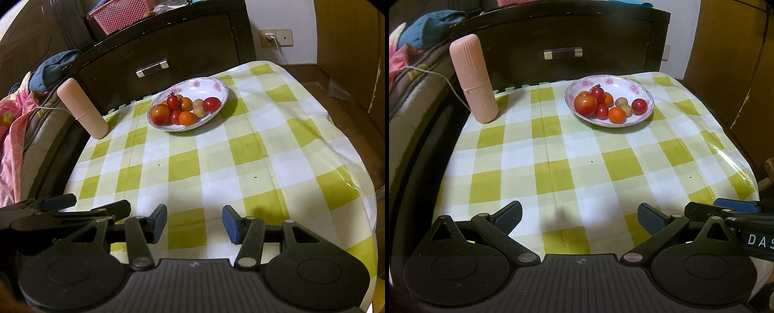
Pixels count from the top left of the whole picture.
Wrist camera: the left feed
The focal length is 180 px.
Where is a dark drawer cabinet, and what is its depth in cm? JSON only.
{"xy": [153, 65], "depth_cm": 40.6}
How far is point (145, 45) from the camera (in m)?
0.370
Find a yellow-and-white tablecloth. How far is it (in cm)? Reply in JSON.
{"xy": [216, 163], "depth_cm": 28.9}
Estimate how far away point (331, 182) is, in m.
0.196
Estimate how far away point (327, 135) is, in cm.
23.6
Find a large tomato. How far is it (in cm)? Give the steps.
Location: (160, 113)
Opposite edges: (149, 114), (171, 114)
Size in pixels = 171 − 149 = 22 px
Actual size ≈ 4.5 cm
Distance = focal length × actual size / size in pixels = 180 × 4.5 / 22 = 36.8 cm
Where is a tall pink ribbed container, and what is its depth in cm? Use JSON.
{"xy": [81, 112], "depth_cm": 36.5}
